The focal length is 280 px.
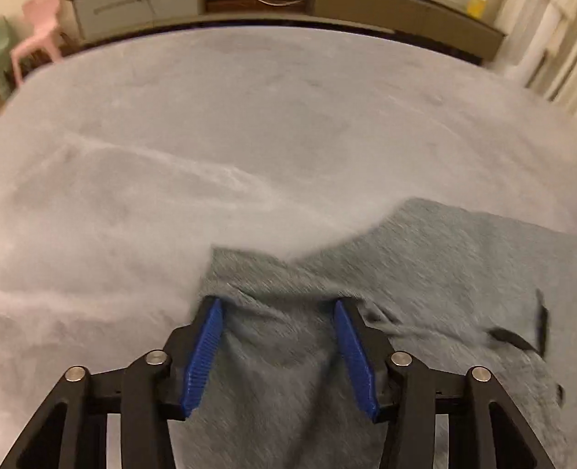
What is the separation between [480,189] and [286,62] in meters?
0.214

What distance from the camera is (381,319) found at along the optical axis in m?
0.131

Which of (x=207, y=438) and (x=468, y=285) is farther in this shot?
(x=468, y=285)

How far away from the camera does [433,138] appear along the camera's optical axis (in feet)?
0.695

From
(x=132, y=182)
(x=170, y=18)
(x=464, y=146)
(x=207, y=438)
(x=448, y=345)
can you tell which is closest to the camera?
(x=207, y=438)

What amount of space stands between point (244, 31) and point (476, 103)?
29.7 cm

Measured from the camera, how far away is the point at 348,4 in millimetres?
979

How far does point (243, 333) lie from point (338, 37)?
0.347 meters

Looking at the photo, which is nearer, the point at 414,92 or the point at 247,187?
the point at 247,187

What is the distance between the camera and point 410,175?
0.188 metres

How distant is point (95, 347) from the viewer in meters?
0.117

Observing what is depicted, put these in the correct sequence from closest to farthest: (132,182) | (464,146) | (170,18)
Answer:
(132,182), (464,146), (170,18)

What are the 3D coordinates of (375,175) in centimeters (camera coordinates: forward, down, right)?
(18.3, -3.9, 5.9)

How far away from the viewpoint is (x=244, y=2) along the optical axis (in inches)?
39.36

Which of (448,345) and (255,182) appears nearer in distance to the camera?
(448,345)

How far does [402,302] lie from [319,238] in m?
0.057

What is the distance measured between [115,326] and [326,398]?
11.2 cm

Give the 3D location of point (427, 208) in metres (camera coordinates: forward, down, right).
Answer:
(0.171, -0.017, 0.091)

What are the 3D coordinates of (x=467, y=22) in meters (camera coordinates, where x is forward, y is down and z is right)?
(0.982, -1.141, 0.993)

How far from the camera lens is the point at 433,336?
126mm

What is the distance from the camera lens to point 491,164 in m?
0.210

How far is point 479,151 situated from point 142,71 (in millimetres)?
342

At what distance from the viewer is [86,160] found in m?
0.173
